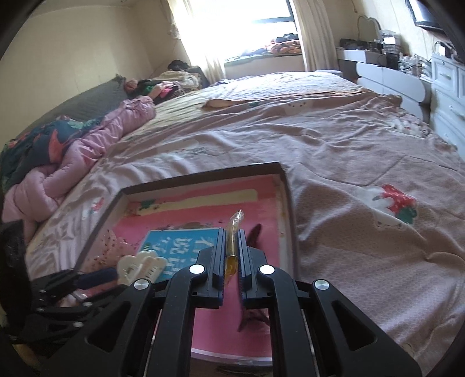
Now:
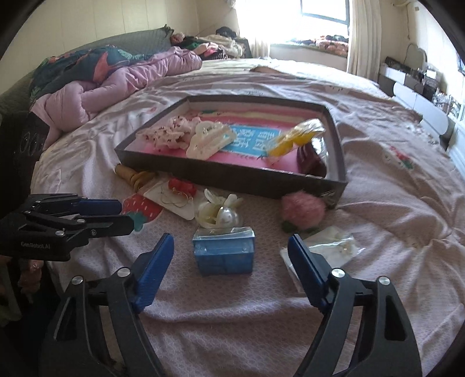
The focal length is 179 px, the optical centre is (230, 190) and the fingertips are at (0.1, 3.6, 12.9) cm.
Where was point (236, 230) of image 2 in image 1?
out of view
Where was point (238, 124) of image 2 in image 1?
[173, 227]
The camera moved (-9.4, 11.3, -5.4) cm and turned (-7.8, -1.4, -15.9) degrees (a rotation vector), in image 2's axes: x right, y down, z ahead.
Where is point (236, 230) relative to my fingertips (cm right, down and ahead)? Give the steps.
Match in image 1: out of view, so can't triangulate
Depth by eye: about 12.8 cm
Right of the camera = (x - centre x) * depth / focal length = (236 - 230) * 12.8 / 179 = 0.4 cm
Down from the camera = (y - centre y) * depth / focal length = (230 - 190) * 12.8 / 179 = 2.9 cm
From the fingertips = (right, down, depth) - fingertips = (0.4, 2.9, 12.8) - (0.1, 3.6, 12.9) = (0.3, -0.7, -0.1) cm
Between the fingers? yes
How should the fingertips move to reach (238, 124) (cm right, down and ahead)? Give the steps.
Match in image 1: (173, 227)
Lens distortion: small
With the camera's turn undone = (173, 227) rotated by (7.8, 1.4, 15.9) degrees = (174, 186)
Disparity in x = 174 - 238 = -64 px
Pixels from centre = 174 - 230 = -56 px
Depth = (focal length * move right - pixels from centre * move ahead) / disparity = (179 * (-9.4) - (-56) * (-5.4)) / (-64) = (-1682.6 - 302.4) / (-64) = -1985 / (-64) = 31.0 cm
Right of the camera: about 1.4 cm
Down from the camera: about -12.1 cm
From the fingertips = (right, down, depth) - fingertips = (1.4, -12.1, 31.0) - (0.1, 3.6, 12.9) = (1.3, -15.7, 18.1) cm
Between the fingers? no
